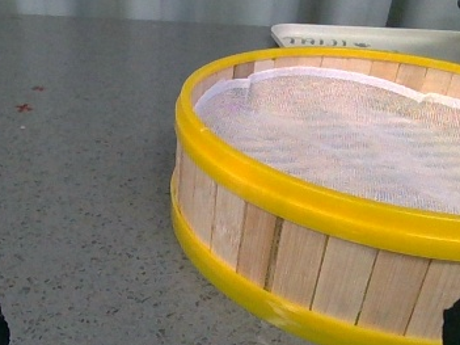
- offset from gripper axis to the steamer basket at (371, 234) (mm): right: 59, then down: 26
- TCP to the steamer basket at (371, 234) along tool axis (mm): 74
